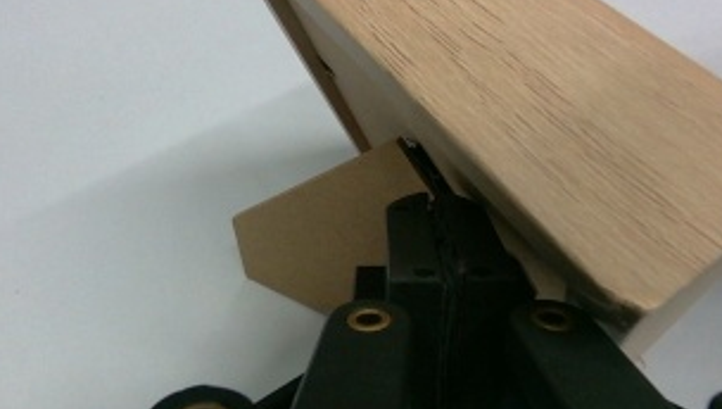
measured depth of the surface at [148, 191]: 198 mm
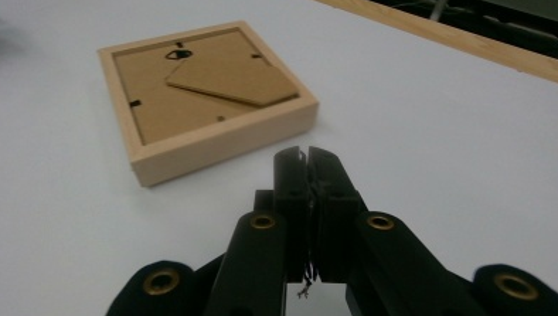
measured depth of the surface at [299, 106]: 199 mm
